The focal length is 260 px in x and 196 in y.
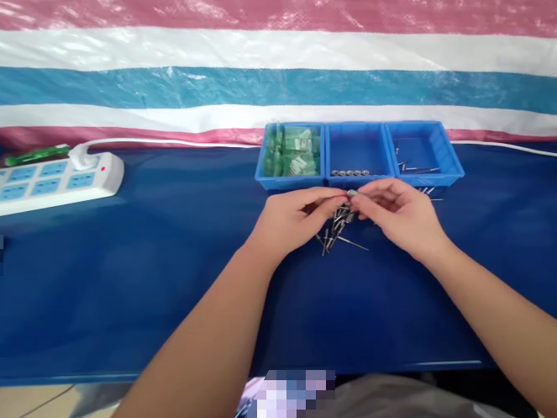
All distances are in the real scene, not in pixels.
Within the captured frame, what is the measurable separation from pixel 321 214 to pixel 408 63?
0.923ft

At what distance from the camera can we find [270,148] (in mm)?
401

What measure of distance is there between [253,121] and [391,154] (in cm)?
23.5

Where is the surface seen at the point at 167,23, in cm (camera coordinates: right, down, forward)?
(-11.9, -26.2, 27.9)

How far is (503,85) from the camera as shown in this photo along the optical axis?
28.5 cm

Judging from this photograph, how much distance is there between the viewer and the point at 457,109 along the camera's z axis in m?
0.350

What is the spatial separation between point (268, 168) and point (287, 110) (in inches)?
4.96

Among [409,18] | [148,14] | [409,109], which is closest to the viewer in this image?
[409,18]

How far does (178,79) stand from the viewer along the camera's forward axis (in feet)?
1.178

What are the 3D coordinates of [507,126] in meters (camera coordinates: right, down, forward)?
(0.387, -0.183, 0.360)

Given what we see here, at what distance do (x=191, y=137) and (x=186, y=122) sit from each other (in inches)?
1.74

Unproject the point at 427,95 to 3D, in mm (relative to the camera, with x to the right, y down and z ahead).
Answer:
(218, -222, 330)

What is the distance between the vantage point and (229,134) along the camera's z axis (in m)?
0.474

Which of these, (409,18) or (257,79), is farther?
(257,79)

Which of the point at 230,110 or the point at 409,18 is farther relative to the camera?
the point at 230,110

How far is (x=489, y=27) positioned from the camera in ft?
0.724

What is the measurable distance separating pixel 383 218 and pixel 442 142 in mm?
226

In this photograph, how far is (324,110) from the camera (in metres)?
0.390

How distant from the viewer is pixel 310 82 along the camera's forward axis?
336 millimetres

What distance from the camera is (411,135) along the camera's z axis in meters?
0.412

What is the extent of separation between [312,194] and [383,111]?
0.232m

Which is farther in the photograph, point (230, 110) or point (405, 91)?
point (230, 110)

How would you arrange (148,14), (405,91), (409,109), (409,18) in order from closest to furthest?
(409,18) → (148,14) → (405,91) → (409,109)
